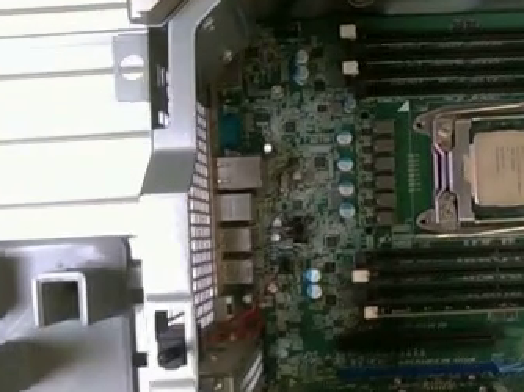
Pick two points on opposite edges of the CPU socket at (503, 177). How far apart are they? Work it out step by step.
Real span: about 7.4 cm
Edge pixels: (502, 106), (504, 234)
Span in the image = sqrt((504 - 502)^2 + (234 - 106)^2) = 128 px
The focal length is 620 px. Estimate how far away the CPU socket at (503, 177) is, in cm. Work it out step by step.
Distance from the camera = focal length * real span / span in the image = 620 * 7.4 / 128 = 35.8 cm
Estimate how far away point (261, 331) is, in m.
0.353
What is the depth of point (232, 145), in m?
0.352
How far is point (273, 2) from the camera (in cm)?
32.8
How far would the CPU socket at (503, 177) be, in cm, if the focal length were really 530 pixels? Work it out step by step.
Distance from the camera = focal length * real span / span in the image = 530 * 7.4 / 128 = 30.6 cm
